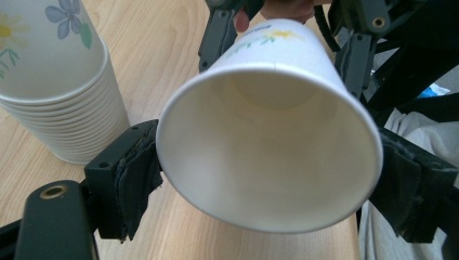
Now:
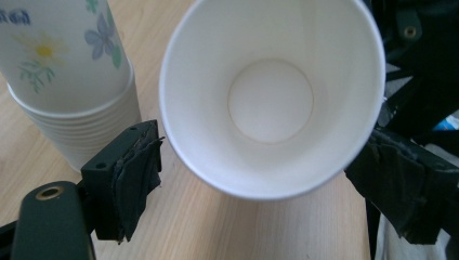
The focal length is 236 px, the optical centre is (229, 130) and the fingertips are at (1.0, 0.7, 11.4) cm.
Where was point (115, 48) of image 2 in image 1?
[83, 26]
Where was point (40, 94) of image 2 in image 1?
[6, 79]
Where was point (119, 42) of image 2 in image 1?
[88, 20]
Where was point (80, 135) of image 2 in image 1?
[58, 122]
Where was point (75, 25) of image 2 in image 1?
[34, 2]
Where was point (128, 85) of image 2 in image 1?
[103, 65]
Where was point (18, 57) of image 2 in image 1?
out of view
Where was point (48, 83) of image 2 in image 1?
[13, 67]
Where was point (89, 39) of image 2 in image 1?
[51, 16]
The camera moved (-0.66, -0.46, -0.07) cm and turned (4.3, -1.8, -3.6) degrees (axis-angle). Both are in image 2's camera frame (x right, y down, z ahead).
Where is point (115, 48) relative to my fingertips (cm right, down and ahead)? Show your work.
In image 1: (83, 26)
Lens distortion: small
Without the rotation = (83, 26) rotated by (-4.3, 1.8, 3.6) degrees = (103, 40)
Shift in x = 103 − 115 = -12 px
Pixels from centre = 103 − 229 = -126 px
Depth = (focal length × move right − pixels from centre × move ahead) / shift = (236 × (-0.66) − (-126) × (-0.07)) / (-12) = (-155.76 − 8.82) / (-12) = -164.58 / (-12) = 13.7 cm
Right of the camera = (x − centre x) × depth / focal length = (115 − 229) × 13.7 / 236 = -6.6 cm
Down from the camera = (y − centre y) × depth / focal length = (48 − 130) × 13.7 / 236 = -4.8 cm
From the fingertips = (right, down, depth) − fingertips = (-6.6, -4.8, 13.7) − (1.0, 0.7, 11.4) = (-7.6, -5.5, 2.3) cm
Between the fingers? no
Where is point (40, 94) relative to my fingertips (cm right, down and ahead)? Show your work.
In image 1: (6, 79)
Lens distortion: small
Without the rotation = (6, 79) rotated by (-4.3, 1.8, 3.6) degrees = (26, 85)
Shift in x = 26 − 40 = -14 px
Pixels from centre = 26 − 229 = -203 px
Depth = (focal length × move right − pixels from centre × move ahead) / shift = (236 × (-0.66) − (-203) × (-0.07)) / (-14) = (-155.76 − 14.21) / (-14) = -169.97 / (-14) = 12.1 cm
Right of the camera = (x − centre x) × depth / focal length = (40 − 229) × 12.1 / 236 = -9.7 cm
Down from the camera = (y − centre y) × depth / focal length = (94 − 130) × 12.1 / 236 = -1.8 cm
From the fingertips = (right, down, depth) − fingertips = (-9.7, -1.8, 12.1) − (1.0, 0.7, 11.4) = (-10.7, -2.5, 0.7) cm
Between the fingers? no
